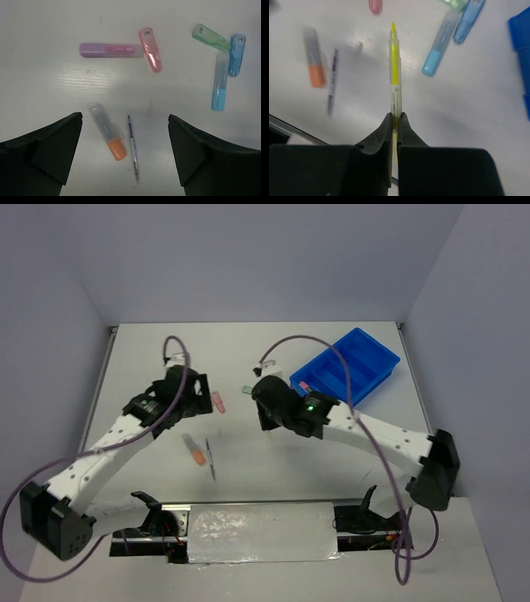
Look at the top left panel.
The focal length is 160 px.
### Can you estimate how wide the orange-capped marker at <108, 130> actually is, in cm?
2.8 centimeters.

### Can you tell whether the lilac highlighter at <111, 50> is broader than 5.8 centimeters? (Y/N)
N.

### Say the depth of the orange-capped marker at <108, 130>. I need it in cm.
30.7 centimeters.

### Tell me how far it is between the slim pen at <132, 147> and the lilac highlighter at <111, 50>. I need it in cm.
19.4 centimeters.

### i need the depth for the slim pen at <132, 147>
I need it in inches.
12.8 inches.

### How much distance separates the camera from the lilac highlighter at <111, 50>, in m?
0.293 meters.

